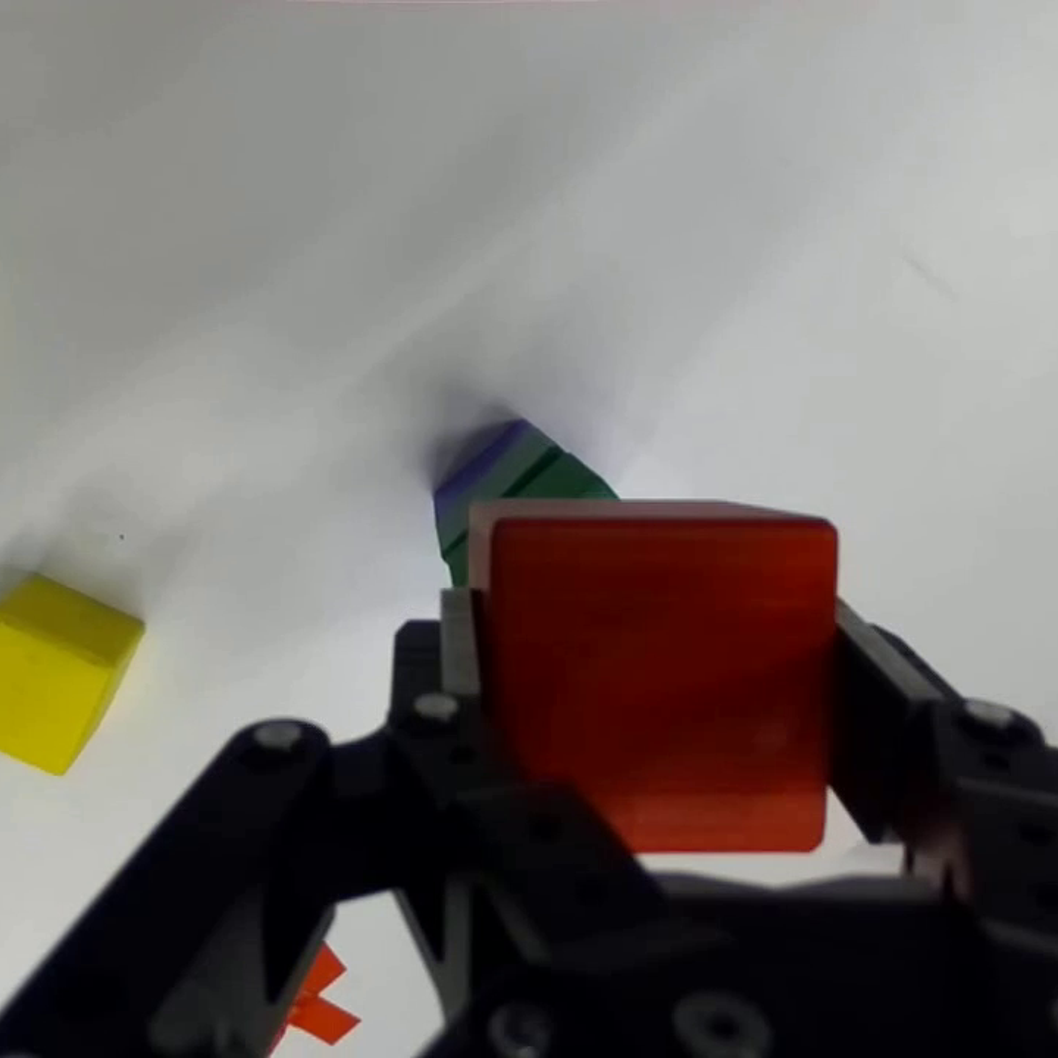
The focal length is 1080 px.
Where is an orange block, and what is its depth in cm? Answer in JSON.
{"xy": [664, 678], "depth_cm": 15.3}
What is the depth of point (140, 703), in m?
0.430
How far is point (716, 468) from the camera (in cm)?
42.1
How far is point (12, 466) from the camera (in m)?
0.406
